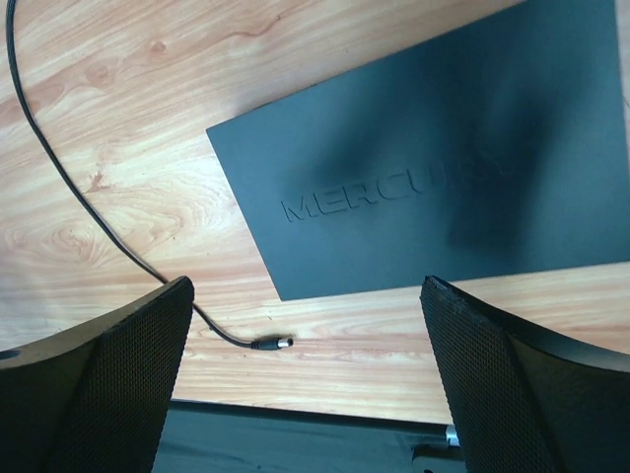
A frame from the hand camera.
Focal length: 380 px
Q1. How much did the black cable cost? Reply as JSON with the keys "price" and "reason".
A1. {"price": null, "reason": "The photo can't show what the cable cost, so I can't tell."}

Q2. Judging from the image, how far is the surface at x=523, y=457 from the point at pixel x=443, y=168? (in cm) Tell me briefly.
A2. Roughly 10.1 cm.

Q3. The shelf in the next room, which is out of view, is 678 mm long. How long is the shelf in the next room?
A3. The shelf in the next room is 678 mm long.

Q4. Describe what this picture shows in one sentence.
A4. A dark, flat panel embossed with "MERCURY" lies on a light wood-grain surface beside a black cable with a barrel-style plug, with two dark gripper fingers at the lower edges of the view.

